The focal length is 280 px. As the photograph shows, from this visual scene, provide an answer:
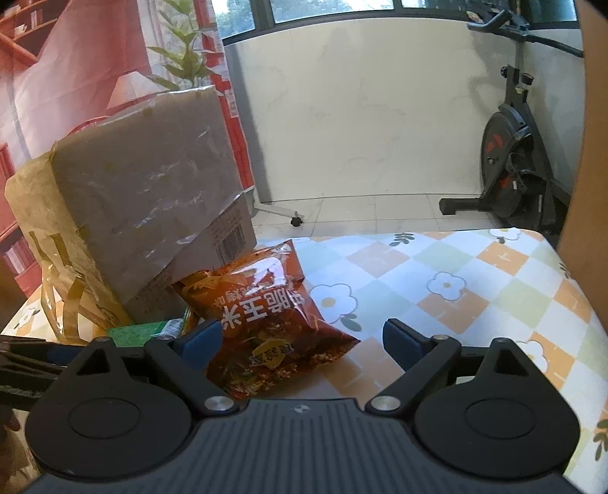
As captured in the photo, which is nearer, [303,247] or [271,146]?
[303,247]

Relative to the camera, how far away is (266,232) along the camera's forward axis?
4.686ft

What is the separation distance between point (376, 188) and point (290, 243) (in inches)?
53.28

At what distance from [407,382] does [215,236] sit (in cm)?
26.4

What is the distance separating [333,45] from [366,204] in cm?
85.2

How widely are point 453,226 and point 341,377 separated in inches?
47.30

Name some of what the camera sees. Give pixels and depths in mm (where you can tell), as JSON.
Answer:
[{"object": "green bag", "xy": [148, 333]}, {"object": "orange-red snack bag", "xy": [266, 319], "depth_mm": 195}, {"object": "exercise bike", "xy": [520, 160], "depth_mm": 589}, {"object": "box", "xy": [144, 197], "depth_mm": 201}, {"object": "checked flower tablecloth", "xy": [456, 289], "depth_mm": 252}]

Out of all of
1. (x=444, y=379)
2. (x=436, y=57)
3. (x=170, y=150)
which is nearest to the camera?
(x=444, y=379)

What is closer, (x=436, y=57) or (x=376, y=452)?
(x=376, y=452)

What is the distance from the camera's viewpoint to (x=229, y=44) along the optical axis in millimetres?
1175

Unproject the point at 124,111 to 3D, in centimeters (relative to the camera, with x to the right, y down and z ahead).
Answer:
(-13.6, -10.7, 16.6)

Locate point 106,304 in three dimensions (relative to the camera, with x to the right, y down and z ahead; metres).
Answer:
(-0.175, 0.047, 0.206)

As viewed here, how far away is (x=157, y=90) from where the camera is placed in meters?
0.897

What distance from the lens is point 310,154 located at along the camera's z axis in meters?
1.473

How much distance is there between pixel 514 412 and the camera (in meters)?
0.041

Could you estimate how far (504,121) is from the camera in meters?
0.841

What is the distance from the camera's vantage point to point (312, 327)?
201 millimetres

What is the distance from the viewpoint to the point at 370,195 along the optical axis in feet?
5.046
